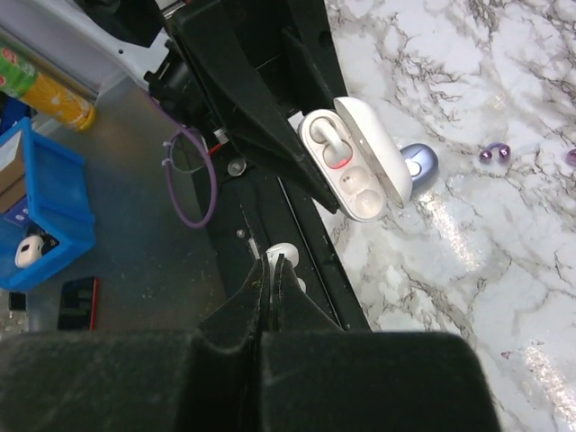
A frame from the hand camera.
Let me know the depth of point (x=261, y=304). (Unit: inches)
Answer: 4
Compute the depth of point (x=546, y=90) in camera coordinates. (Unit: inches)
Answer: 15
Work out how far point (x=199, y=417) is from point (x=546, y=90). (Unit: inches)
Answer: 19
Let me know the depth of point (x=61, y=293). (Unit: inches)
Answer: 23
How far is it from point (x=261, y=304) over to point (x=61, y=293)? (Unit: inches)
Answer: 25
